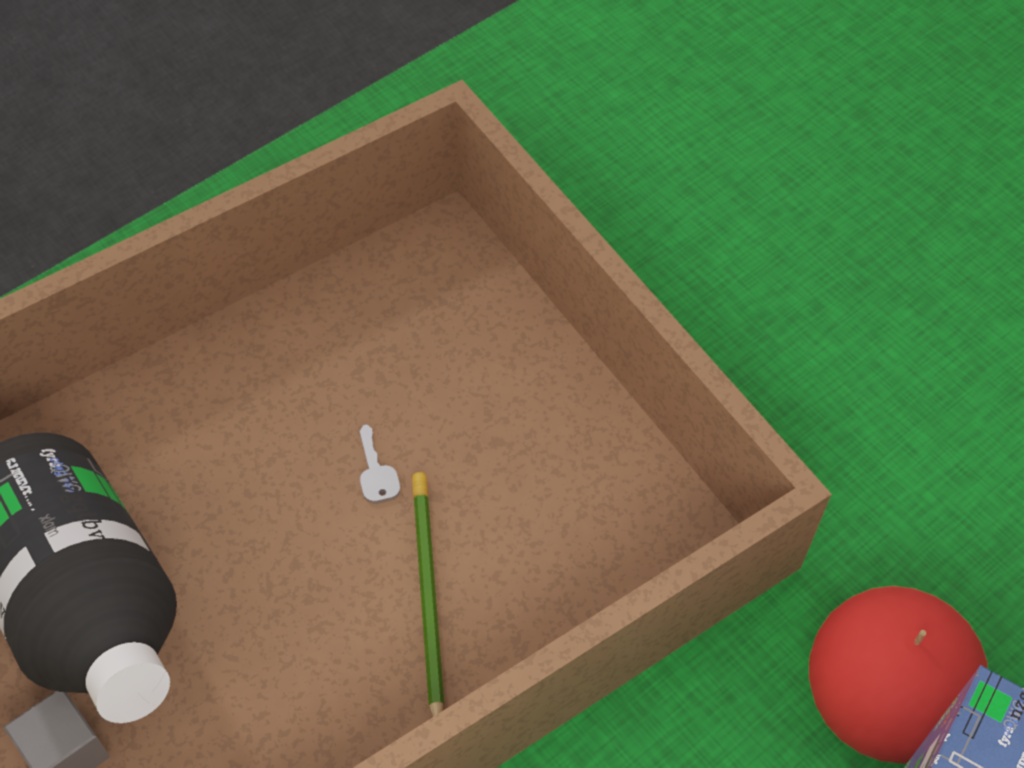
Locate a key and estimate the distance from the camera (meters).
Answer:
(377, 474), 0.727 meters

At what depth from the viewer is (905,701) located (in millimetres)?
607

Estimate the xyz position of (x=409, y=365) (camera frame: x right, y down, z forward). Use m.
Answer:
(-0.054, -0.010, 0.766)

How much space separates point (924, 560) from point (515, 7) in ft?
1.408

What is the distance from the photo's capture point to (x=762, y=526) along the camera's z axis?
637 mm

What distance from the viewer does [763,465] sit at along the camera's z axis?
664 mm

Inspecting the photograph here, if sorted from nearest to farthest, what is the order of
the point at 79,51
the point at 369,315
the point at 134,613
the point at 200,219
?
the point at 134,613 < the point at 200,219 < the point at 369,315 < the point at 79,51

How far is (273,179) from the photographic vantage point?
740mm

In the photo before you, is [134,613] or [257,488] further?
[257,488]

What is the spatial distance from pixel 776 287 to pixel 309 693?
33.4 cm

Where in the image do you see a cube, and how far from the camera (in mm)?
(56, 735), 626 mm

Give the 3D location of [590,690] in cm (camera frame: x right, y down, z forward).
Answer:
(3.5, 13.6, 65.1)

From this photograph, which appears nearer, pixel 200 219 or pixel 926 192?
pixel 200 219

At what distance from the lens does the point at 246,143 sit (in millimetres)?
1682

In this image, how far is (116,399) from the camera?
75.2 cm

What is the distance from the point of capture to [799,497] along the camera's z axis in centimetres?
64.5

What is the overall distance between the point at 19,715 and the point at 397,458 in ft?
0.699

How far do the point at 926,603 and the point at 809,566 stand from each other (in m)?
0.088

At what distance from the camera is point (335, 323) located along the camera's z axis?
30.71 inches
